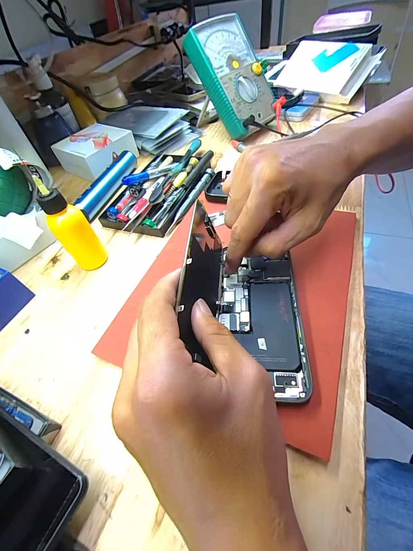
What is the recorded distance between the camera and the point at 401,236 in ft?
4.280

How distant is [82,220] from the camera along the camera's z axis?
25.5 centimetres

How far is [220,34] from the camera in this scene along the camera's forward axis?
39.7 cm

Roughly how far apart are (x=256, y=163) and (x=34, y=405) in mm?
259

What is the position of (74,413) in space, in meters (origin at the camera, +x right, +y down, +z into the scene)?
(-0.103, 0.108, 0.194)

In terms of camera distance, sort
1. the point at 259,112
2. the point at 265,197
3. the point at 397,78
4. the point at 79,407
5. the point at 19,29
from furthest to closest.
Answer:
1. the point at 397,78
2. the point at 19,29
3. the point at 259,112
4. the point at 79,407
5. the point at 265,197

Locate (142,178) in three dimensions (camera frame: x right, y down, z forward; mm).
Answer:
(-90, -136, 347)

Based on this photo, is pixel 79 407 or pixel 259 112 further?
pixel 259 112

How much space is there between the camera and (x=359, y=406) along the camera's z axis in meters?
0.173

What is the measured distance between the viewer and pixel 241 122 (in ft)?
1.330

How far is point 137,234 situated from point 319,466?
28.6cm

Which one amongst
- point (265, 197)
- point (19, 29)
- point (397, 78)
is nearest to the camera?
point (265, 197)

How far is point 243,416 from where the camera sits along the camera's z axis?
4.19 inches

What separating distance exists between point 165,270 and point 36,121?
410mm

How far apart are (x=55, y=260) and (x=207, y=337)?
259mm

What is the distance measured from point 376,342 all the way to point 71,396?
0.361m

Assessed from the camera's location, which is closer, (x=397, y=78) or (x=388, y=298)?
(x=388, y=298)

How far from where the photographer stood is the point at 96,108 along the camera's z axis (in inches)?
20.25

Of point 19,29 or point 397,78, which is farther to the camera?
point 397,78

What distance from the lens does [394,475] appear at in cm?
26.5

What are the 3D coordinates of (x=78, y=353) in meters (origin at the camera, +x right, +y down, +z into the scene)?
(-0.116, 0.071, 0.224)

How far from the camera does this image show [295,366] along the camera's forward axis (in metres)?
0.179

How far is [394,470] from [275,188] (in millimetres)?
334
